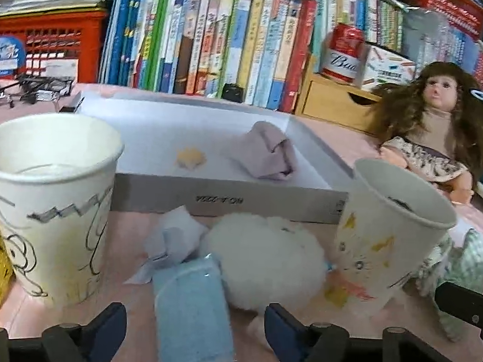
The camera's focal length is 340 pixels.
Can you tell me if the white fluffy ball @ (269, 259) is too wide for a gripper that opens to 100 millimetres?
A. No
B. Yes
A
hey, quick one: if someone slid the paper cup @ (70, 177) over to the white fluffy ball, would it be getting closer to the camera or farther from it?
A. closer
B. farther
B
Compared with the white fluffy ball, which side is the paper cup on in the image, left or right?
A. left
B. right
A
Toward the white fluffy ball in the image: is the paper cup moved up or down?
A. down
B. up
A
